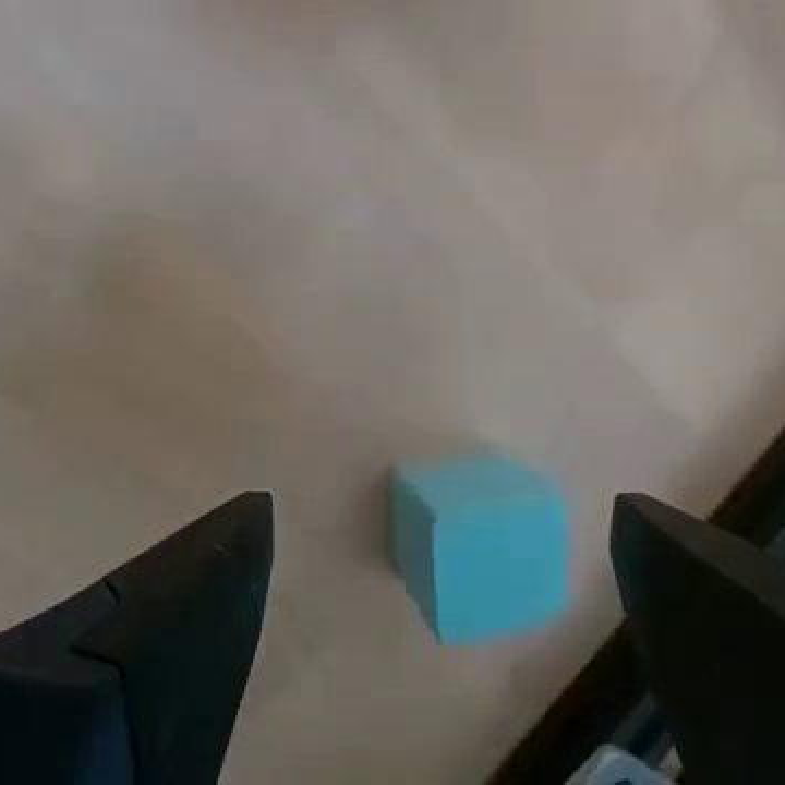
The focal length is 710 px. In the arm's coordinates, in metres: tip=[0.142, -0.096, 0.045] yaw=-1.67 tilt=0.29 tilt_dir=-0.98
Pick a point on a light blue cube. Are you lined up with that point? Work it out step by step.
Light blue cube: at (480, 535)
Going straight down, the gripper lands at: (367, 435)
Error right in the image ≈ 0.017 m
Error up in the image ≈ -0.014 m
Image right, in the arm's axes = (cos(yaw), sin(yaw)) = (cos(-1.67), sin(-1.67)) = (-0.099, -0.995)
Image up, in the arm's axes = (-sin(yaw), cos(yaw)) = (0.995, -0.099)
Move = error right × image right + error up × image up = 0.017 × (-0.099, -0.995) + (-0.014) × (0.995, -0.099) = (-0.016, -0.016) m
Target = tip + move = (0.142, -0.096) + (-0.016, -0.016) = (0.126, -0.112) m
Length of the move = √((-0.016)² + (-0.016)²) = 0.023 m
Lined up (within 0.02 m)? 0.023 ≥ 0.02, so no
